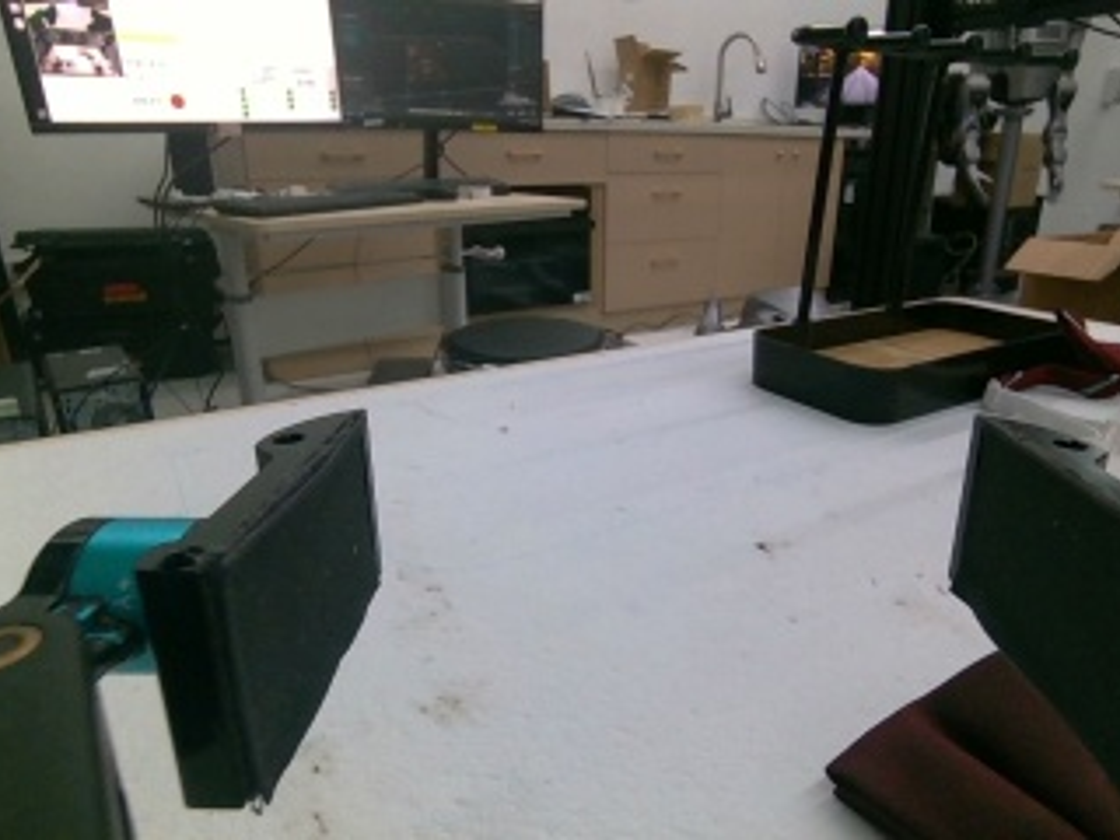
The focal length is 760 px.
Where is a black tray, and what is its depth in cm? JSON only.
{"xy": [873, 393], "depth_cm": 38.1}
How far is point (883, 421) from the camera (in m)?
0.38
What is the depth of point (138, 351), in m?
2.17
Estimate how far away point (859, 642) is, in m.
0.22
